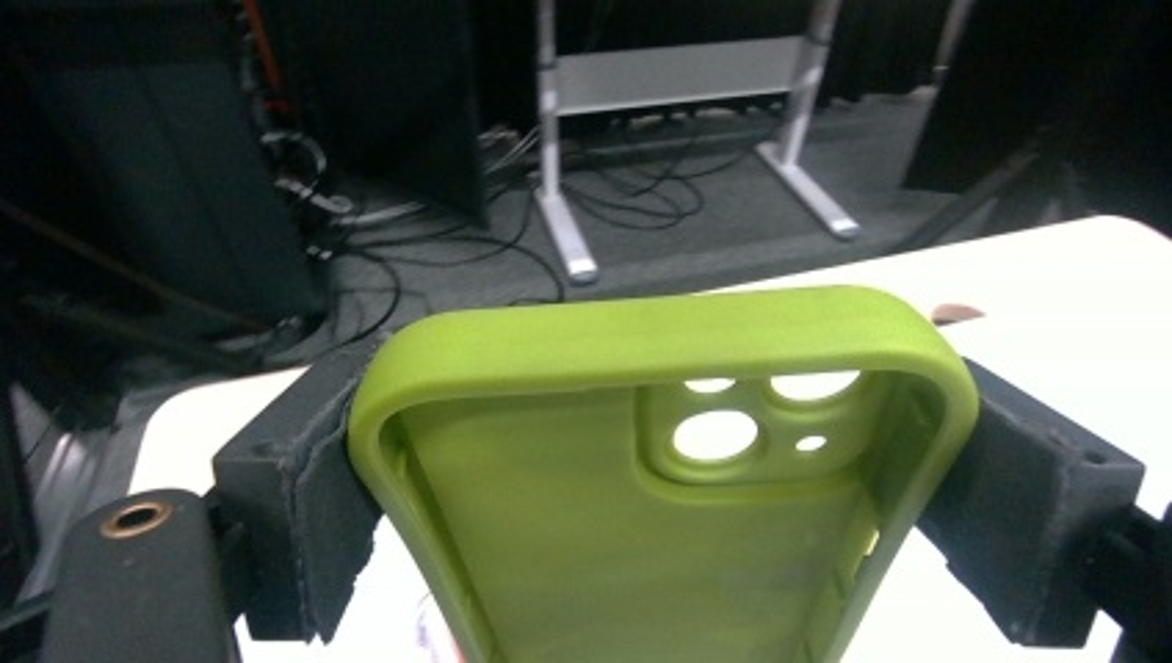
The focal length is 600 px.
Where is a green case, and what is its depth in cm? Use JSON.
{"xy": [620, 540], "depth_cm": 9.2}
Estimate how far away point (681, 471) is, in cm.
8.6
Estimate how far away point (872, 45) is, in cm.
205.2
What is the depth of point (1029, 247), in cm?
49.9
